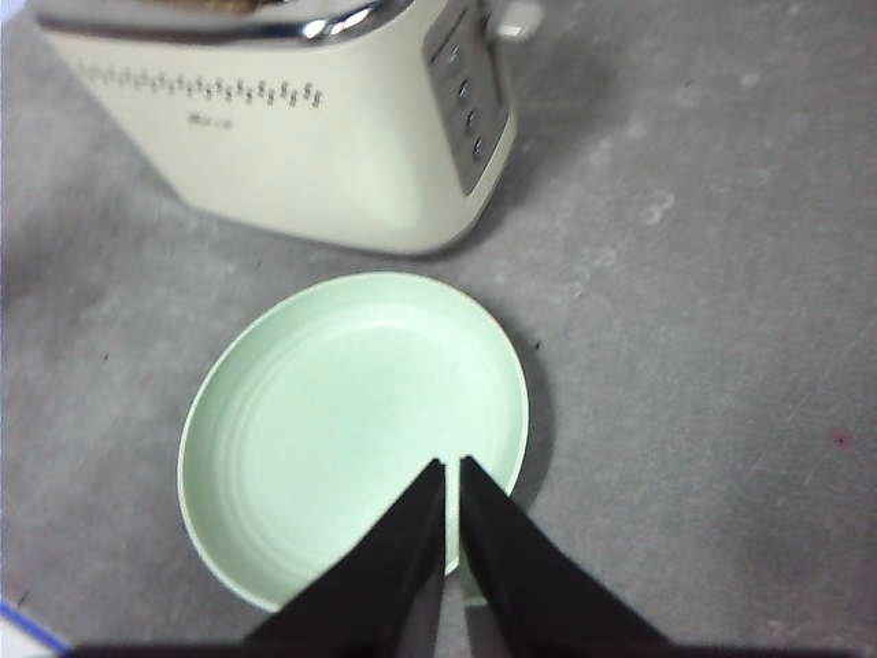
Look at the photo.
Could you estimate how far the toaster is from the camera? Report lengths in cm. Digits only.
31.2
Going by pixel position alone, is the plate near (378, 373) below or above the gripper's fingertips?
above
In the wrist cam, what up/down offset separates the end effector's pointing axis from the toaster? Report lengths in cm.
up 5.5
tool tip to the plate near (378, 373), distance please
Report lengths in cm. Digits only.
25.9
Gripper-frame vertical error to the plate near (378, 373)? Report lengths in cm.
down 9.2
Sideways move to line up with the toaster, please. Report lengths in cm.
left 5.3
